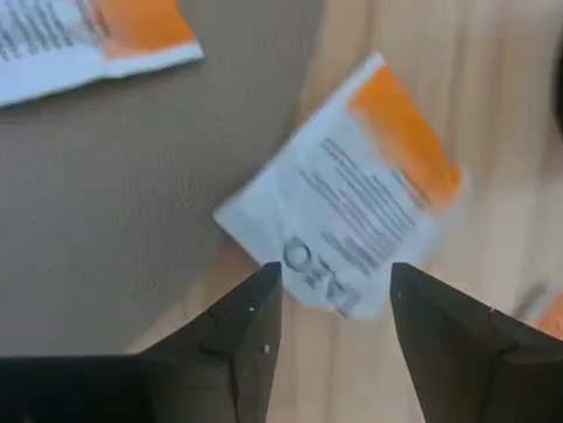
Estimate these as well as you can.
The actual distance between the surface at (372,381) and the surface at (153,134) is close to 0.121 m.
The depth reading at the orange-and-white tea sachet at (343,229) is 0.135 m.
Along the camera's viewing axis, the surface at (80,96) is 0.107 m out.
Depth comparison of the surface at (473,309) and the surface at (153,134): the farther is the surface at (153,134).
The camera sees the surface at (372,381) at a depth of 0.148 m.
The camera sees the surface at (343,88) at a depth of 0.131 m.
